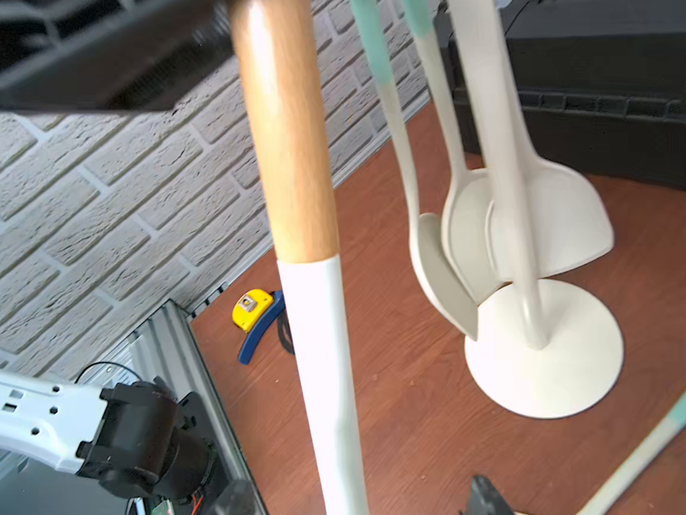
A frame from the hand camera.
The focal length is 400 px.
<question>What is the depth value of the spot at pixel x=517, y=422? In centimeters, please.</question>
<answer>34.8cm</answer>
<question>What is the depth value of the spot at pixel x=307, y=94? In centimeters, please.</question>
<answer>10.0cm</answer>
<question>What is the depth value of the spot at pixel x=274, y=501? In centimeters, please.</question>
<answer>40.6cm</answer>
